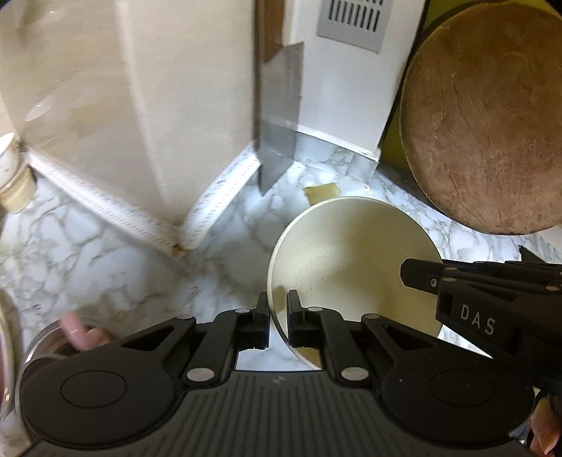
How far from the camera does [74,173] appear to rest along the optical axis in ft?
0.880

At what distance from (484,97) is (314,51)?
0.723ft

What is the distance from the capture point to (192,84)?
165 millimetres

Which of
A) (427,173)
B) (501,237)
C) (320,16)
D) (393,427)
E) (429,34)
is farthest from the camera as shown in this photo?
(501,237)

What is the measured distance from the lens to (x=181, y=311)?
259 mm

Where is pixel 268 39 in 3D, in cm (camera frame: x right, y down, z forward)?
(-1.0, -17.9, 19.5)

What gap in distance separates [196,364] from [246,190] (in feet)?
0.955

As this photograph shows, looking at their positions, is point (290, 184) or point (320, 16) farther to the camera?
point (290, 184)

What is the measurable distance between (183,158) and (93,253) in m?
0.206

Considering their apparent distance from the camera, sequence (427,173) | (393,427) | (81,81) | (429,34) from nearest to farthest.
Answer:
(393,427) → (81,81) → (429,34) → (427,173)

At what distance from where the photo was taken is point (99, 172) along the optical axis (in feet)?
0.732

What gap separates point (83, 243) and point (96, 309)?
106mm

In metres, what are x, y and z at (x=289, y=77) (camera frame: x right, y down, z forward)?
(0.013, -0.182, 0.268)

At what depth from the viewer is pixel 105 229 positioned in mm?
304

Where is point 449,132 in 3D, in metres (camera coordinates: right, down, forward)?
(0.220, -0.130, 0.268)

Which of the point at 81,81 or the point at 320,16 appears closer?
the point at 81,81

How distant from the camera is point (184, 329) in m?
0.082

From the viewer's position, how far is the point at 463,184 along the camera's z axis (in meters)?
0.315

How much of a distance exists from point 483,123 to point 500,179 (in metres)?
0.098

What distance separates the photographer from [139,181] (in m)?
0.197

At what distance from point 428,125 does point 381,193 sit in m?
0.139

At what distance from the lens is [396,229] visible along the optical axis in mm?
176

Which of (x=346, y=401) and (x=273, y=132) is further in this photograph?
(x=273, y=132)
